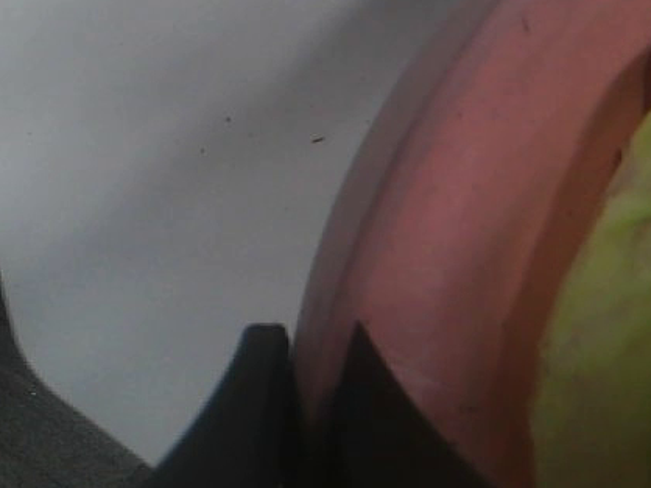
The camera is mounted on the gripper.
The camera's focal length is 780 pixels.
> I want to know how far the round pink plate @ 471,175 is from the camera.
11.6 cm
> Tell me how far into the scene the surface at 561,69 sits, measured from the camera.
11.3 cm
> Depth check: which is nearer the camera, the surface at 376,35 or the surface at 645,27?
The surface at 645,27
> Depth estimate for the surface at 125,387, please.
24.7 cm
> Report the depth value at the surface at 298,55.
23.3 cm
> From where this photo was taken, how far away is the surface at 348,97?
24.4 cm
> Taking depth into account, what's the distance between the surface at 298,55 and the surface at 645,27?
13.2 cm
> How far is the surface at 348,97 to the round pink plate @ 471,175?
13.5 cm
